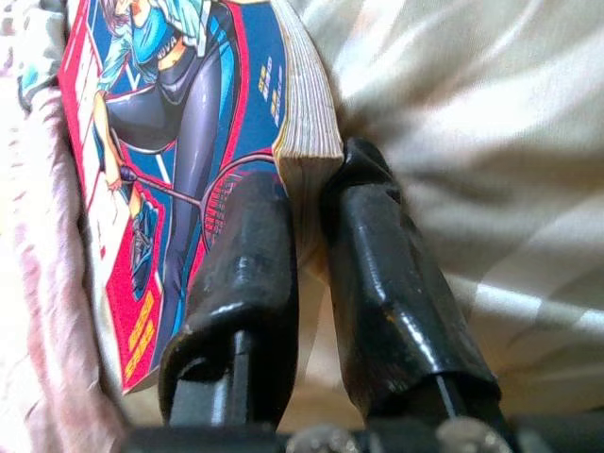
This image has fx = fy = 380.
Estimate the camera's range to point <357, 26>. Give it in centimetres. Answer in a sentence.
From where the picture was taken, point <357, 26> is about 9.4 centimetres away.
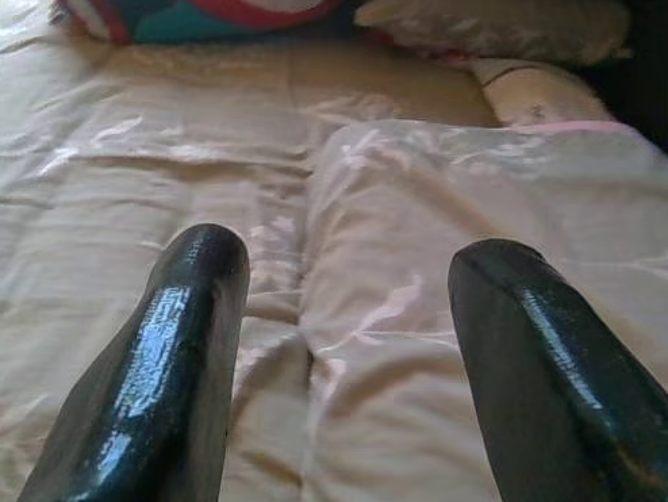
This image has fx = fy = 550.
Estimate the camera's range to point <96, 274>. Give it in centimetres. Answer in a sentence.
From where the picture was taken, point <96, 274> is about 50.0 centimetres away.
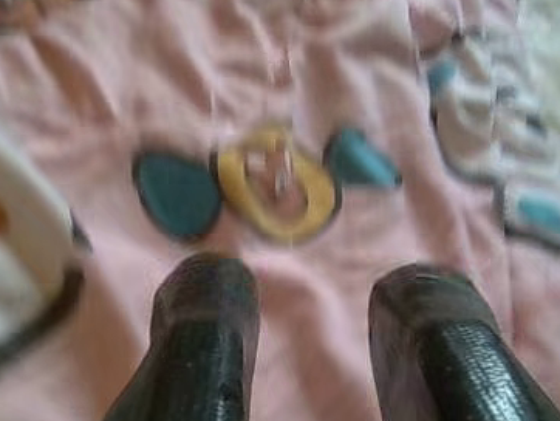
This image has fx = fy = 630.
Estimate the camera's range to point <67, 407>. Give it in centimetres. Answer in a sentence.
From where the picture was taken, point <67, 407> is about 21.0 centimetres away.
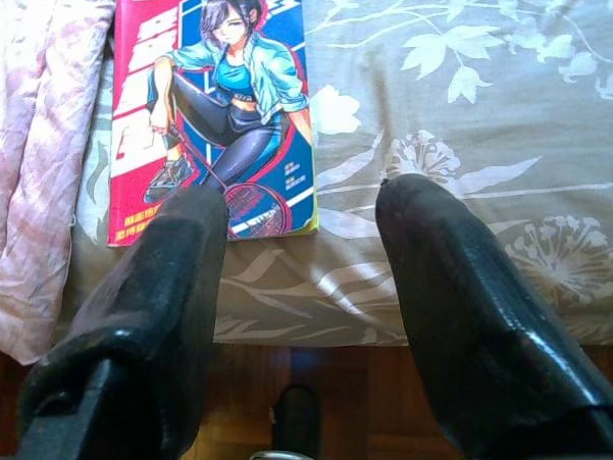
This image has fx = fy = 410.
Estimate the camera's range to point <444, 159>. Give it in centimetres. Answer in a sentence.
From where the picture was taken, point <444, 159> is about 29.0 centimetres away.
